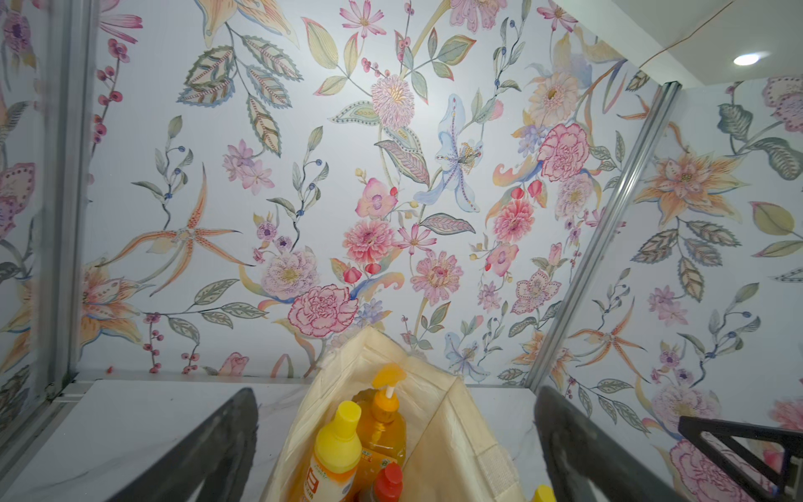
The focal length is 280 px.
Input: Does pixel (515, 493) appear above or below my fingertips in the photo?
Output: Below.
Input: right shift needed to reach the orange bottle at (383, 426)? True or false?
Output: False.
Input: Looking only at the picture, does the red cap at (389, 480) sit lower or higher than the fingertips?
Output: Lower.
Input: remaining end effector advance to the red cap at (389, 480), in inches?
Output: 3.9
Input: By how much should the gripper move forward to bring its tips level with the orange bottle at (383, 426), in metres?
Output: 0.166
